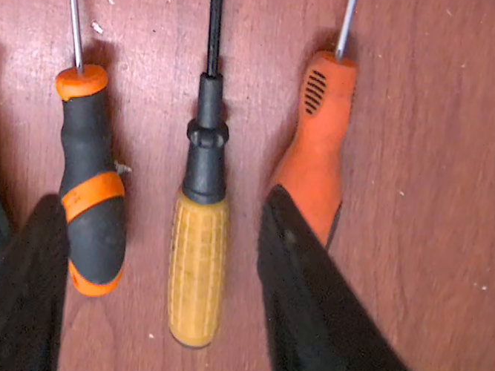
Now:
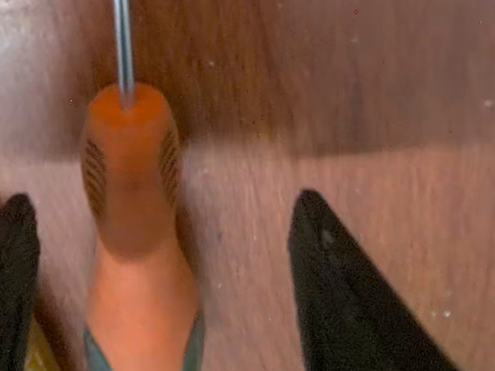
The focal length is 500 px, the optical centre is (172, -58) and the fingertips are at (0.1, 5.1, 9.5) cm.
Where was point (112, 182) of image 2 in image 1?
[328, 93]
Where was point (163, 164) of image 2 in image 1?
[348, 96]
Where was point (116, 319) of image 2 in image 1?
[304, 177]
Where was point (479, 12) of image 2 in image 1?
out of view
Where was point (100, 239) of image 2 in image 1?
[305, 128]
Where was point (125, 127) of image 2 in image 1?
[340, 66]
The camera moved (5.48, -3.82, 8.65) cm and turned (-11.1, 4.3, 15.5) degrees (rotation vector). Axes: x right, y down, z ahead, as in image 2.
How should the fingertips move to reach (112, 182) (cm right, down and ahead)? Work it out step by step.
In image 1: (328, 93)
Lens distortion: small
With the camera's turn undone = (328, 93) rotated by (11.1, -4.3, -15.5) degrees = (304, -48)
Disparity in y = -48 - 182 = -230 px
Pixels from centre = -48 - (-58) = 10 px
Depth = (focal length × move down - pixels from centre × move ahead) / disparity = (500 × (-3.82) - 10 × 8.65) / (-230) = (-1910 - 86.5) / (-230) = -1996.5 / (-230) = 8.7 cm
Right of the camera ≈ -1.0 cm
Down from the camera ≈ 3.9 cm
Offset = (right, down, depth) - fingertips = (-1.0, 3.9, 8.7) - (0.1, 5.1, 9.5) = (-1.1, -1.2, -0.8) cm
Between the fingers? maybe
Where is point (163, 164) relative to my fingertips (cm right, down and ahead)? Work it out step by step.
In image 1: (348, 96)
Lens distortion: small
With the camera's turn undone = (348, 96) rotated by (11.1, -4.3, -15.5) degrees = (323, -51)
Disparity in y = -51 - 164 = -215 px
Pixels from centre = -51 - (-58) = 7 px
Depth = (focal length × move down - pixels from centre × move ahead) / disparity = (500 × (-3.82) - 7 × 8.65) / (-215) = (-1910 - 60.55) / (-215) = -1970.55 / (-215) = 9.2 cm
Right of the camera ≈ -0.2 cm
Down from the camera ≈ 3.8 cm
Offset = (right, down, depth) - fingertips = (-0.2, 3.8, 9.2) - (0.1, 5.1, 9.5) = (-0.3, -1.3, -0.3) cm
Between the fingers? maybe
